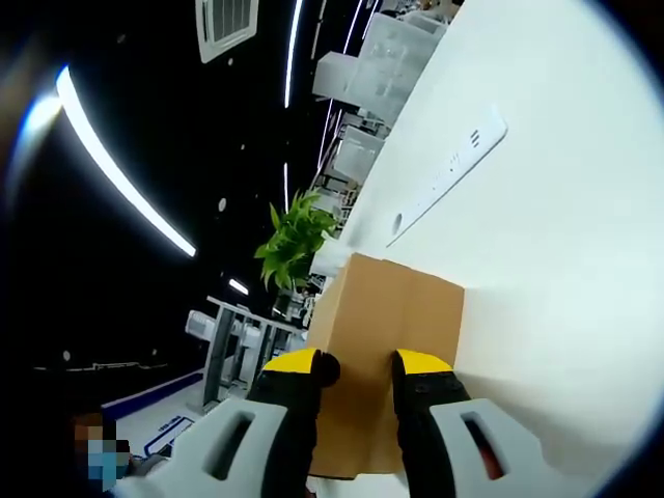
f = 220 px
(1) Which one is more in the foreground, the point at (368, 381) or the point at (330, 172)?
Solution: The point at (368, 381).
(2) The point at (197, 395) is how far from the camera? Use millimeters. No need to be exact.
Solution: 2129 mm.
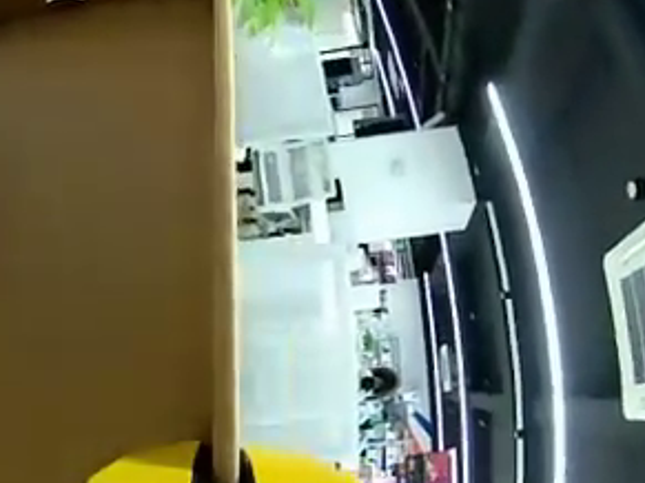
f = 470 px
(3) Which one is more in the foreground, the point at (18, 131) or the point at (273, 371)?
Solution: The point at (18, 131).
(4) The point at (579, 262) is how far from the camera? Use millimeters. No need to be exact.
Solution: 3057 mm.
